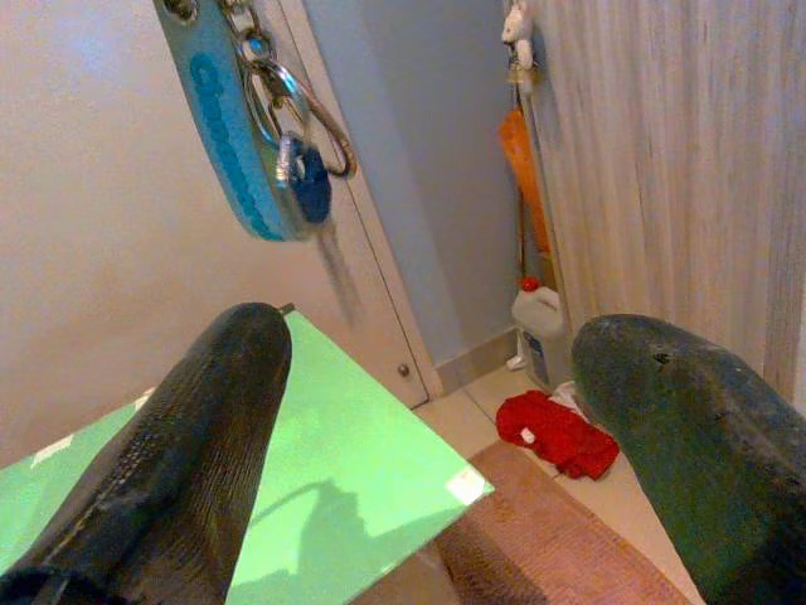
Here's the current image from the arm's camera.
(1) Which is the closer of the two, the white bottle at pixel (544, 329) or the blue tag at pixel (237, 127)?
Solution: the blue tag
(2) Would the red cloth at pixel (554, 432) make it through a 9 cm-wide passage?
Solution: no
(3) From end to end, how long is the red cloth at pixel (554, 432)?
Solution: Maybe 26.4 cm.
